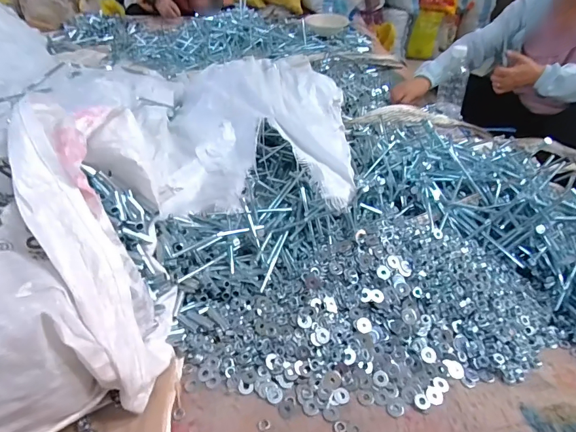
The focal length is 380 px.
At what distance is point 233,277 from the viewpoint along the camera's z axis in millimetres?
572

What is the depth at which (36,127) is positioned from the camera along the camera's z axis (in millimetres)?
429

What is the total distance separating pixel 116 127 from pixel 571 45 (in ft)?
3.868

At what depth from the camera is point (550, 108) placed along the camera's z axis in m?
1.140

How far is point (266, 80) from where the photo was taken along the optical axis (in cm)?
82.6

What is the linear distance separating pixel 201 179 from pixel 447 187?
44.7 cm

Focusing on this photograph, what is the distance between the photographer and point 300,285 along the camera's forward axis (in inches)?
21.45

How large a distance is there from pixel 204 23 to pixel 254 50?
0.261m

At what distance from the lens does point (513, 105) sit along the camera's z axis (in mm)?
1270

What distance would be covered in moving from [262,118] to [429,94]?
26.25 inches

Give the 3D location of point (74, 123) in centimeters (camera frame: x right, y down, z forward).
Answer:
(-25.0, -10.9, 46.8)

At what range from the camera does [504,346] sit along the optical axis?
47.8cm

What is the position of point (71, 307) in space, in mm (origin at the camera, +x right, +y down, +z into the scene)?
(-202, 86, 372)

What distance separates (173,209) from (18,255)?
10.23 inches

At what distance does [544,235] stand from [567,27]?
2.649 ft

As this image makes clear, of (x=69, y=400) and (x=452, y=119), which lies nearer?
(x=69, y=400)

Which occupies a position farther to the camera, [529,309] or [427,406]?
[529,309]

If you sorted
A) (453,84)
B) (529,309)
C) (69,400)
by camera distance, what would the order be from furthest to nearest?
1. (453,84)
2. (529,309)
3. (69,400)

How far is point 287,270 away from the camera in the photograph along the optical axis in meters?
0.568

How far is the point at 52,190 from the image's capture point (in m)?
0.421

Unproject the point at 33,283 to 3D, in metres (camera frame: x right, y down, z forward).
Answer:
(-0.235, 0.062, 0.371)

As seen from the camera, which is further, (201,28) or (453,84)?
(201,28)

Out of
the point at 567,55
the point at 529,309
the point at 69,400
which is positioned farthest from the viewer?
the point at 567,55
